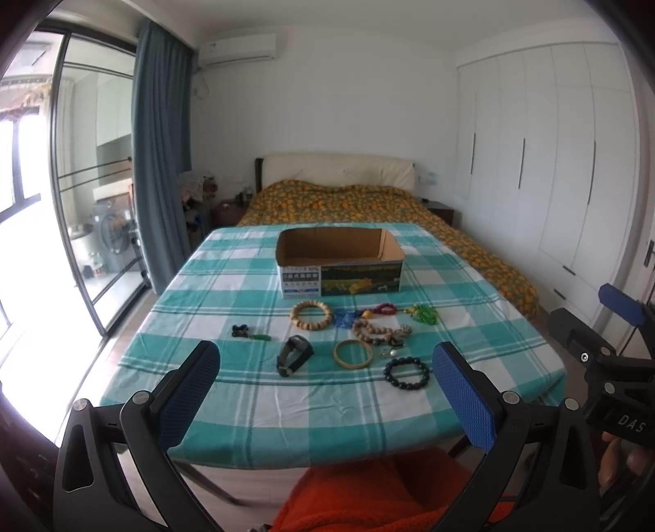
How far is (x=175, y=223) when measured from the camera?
6.025ft

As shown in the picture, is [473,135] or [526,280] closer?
[526,280]

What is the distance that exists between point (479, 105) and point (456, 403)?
3144 mm

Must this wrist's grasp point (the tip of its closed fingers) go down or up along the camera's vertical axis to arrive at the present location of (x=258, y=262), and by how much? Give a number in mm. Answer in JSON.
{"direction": "up", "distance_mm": 59}

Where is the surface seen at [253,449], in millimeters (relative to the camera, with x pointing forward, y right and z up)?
(251, -90, -226)

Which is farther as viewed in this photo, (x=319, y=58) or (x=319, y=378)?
(x=319, y=58)

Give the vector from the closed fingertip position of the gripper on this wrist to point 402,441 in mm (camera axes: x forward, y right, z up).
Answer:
(135, 101, -188)

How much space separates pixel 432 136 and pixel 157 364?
3.222m

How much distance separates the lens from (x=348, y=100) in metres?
2.283

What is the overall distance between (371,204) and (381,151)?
30.44 inches

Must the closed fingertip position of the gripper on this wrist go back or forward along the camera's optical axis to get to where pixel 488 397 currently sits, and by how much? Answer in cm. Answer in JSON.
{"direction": "back", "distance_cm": 6.5}

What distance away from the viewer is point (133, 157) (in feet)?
4.295

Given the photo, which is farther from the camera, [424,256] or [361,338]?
[424,256]

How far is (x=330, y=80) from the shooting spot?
2152 mm

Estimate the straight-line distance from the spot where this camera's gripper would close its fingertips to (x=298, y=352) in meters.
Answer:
0.304

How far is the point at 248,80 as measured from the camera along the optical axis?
2.058 meters

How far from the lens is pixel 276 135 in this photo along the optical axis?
239.9 cm

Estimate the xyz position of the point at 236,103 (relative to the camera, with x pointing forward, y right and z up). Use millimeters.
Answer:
(2169, -954, 1806)

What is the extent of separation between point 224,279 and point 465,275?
66.5cm

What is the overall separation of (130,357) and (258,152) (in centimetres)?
258.8

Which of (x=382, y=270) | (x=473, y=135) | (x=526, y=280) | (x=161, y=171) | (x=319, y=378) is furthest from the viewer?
(x=473, y=135)

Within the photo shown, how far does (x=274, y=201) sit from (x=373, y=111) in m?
1.500

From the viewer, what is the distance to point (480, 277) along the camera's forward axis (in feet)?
2.069

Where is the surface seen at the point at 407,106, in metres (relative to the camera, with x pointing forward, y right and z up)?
(2.345, 0.950, 1.885)

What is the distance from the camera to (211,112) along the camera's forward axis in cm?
217.6

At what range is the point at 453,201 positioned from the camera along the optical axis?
2.884m

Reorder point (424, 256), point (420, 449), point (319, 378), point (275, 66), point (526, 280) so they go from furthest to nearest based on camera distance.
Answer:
point (275, 66) → point (526, 280) → point (424, 256) → point (319, 378) → point (420, 449)
